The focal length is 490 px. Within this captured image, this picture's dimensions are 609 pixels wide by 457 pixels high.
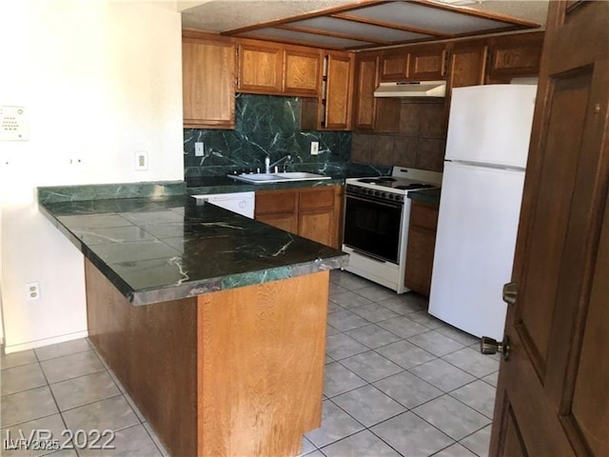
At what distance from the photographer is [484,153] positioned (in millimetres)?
3238

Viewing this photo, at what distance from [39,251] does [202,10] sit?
5.98ft

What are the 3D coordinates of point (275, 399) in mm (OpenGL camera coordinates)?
(-123, -721, -2078)

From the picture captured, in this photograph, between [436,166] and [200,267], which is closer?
[200,267]

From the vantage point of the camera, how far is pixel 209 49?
3957 millimetres

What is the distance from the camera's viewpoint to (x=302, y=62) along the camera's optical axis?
452 centimetres

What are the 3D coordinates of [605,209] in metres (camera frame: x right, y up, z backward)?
(0.42, 0.03, -0.68)

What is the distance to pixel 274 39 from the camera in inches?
167

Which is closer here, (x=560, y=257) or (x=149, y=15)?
(x=560, y=257)

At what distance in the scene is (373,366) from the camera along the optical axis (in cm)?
307

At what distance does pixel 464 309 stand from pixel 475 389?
2.50ft

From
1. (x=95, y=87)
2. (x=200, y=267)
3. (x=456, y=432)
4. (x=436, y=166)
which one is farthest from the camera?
(x=436, y=166)

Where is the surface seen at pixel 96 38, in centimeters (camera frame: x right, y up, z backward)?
(-126, 115, -297)

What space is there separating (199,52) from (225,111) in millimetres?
506

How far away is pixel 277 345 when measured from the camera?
203 cm

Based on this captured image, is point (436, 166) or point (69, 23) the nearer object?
point (69, 23)

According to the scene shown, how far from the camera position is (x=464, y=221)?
343 centimetres

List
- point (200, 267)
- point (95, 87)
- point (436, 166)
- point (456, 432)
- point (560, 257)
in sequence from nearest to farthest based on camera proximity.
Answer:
point (560, 257) → point (200, 267) → point (456, 432) → point (95, 87) → point (436, 166)

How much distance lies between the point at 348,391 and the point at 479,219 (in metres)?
1.46

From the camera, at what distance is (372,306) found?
13.3 feet

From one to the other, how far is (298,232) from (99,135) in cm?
199

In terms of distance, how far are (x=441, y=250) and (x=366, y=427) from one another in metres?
1.63

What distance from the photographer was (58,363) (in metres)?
2.95
